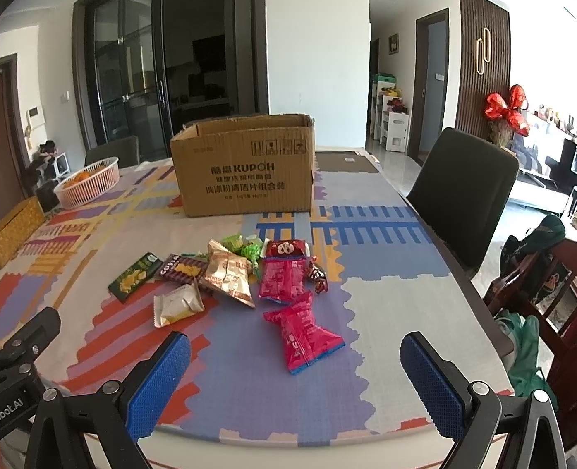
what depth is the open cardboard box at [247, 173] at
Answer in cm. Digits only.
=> 39.7
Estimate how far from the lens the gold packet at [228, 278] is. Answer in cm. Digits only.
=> 26.3
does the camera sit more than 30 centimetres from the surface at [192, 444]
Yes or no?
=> No
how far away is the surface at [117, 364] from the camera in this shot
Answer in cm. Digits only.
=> 20.3
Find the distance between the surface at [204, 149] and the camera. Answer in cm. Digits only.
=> 37.1
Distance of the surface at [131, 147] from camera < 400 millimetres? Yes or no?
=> No
